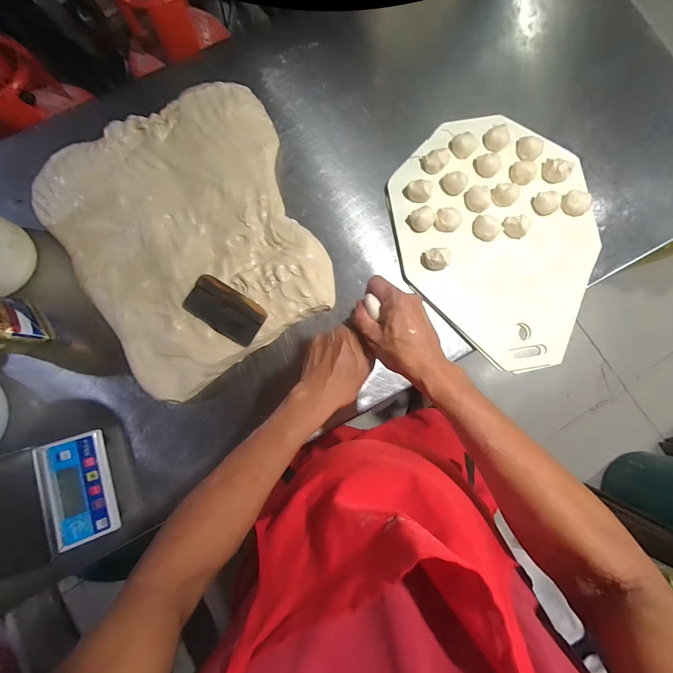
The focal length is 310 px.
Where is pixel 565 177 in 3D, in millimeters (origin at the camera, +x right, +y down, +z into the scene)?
(464, -322, 633)

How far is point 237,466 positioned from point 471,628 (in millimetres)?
254

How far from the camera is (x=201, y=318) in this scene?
58.3 centimetres

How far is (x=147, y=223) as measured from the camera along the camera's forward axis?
60.4 cm

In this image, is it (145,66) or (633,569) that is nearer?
(633,569)

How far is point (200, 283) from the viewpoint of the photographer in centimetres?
57.7

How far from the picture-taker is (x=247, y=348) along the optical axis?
58.4 cm

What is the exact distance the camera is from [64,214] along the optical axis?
602 millimetres

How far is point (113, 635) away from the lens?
233 millimetres

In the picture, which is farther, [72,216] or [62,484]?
[72,216]

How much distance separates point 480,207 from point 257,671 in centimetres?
71.8

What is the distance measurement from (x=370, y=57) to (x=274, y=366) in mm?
782

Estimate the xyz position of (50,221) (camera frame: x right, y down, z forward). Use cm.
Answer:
(-55.5, -22.2, 60.6)

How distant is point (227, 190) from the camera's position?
2.007ft

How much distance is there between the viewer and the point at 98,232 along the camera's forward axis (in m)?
0.597

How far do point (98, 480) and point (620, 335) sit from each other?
198.6 cm

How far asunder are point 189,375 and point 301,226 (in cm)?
35.8

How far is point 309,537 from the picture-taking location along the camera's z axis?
30.5 cm

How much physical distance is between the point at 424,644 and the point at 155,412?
0.564 meters

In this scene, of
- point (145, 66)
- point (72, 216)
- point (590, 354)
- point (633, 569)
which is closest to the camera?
point (633, 569)

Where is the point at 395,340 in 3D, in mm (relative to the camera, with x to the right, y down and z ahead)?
(67, 5, 354)

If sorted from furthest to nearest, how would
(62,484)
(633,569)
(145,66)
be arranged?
(145,66) → (62,484) → (633,569)

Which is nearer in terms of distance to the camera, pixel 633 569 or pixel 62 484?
pixel 633 569
